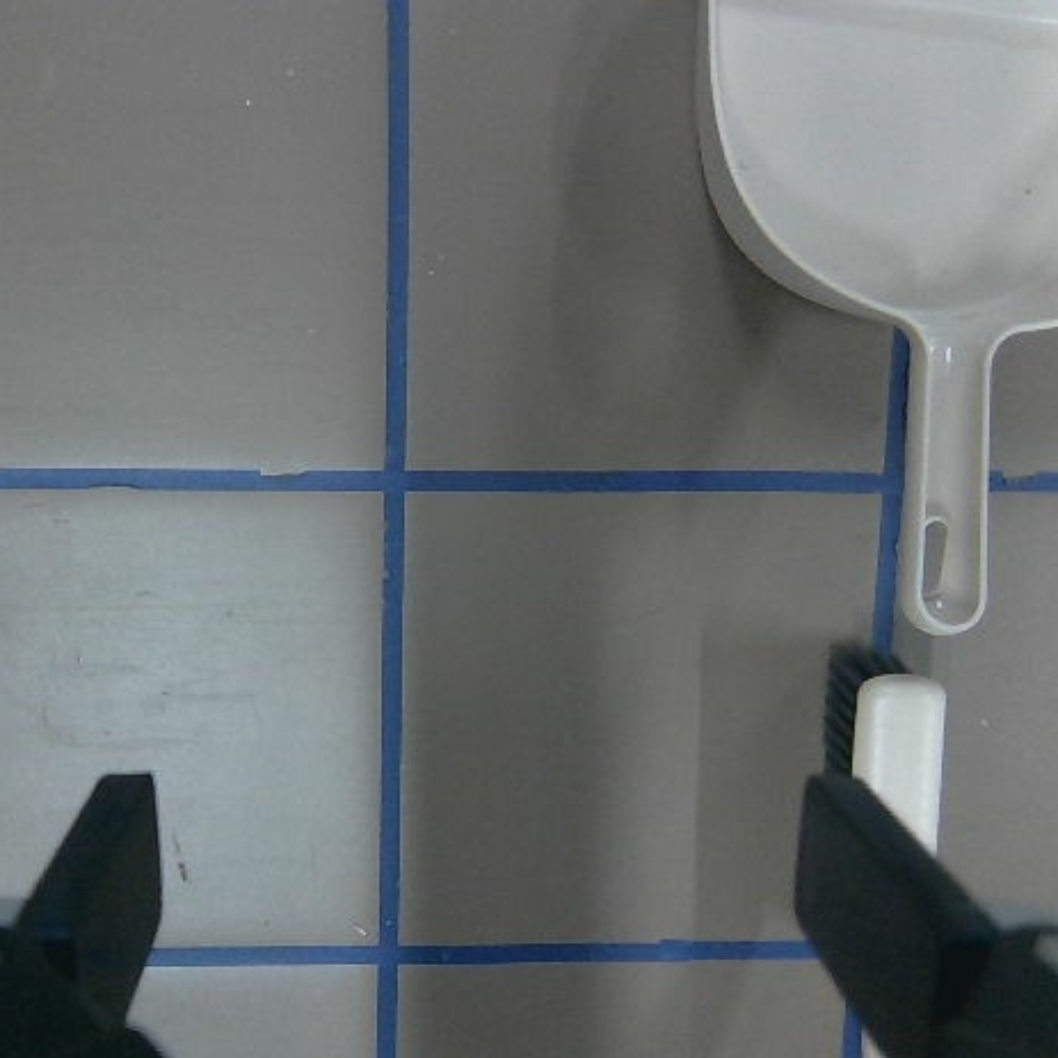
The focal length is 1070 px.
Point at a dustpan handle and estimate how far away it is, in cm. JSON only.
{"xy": [947, 433], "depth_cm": 43.3}
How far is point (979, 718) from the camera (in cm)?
53.1
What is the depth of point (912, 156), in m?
0.495
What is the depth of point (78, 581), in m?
0.507
